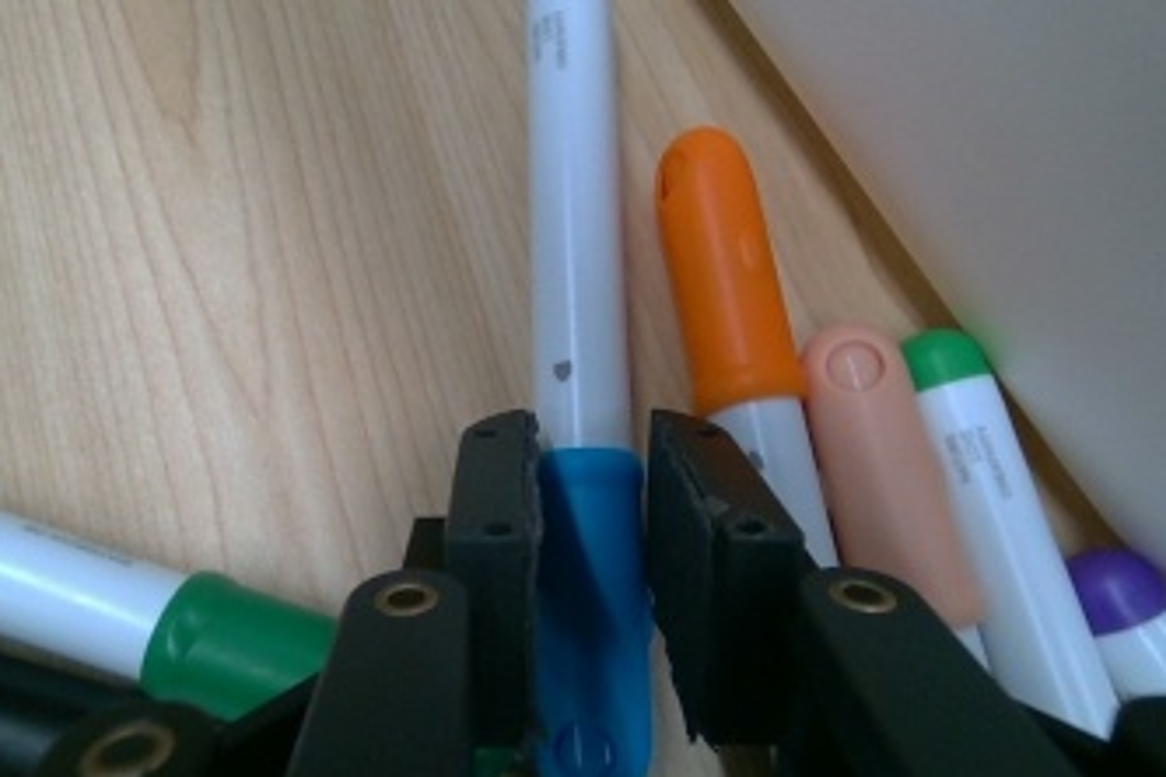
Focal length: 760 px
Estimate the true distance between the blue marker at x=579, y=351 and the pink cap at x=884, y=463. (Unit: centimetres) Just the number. 5.0
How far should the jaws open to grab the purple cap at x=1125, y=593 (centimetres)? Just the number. 1.2
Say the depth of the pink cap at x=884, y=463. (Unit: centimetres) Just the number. 11.1
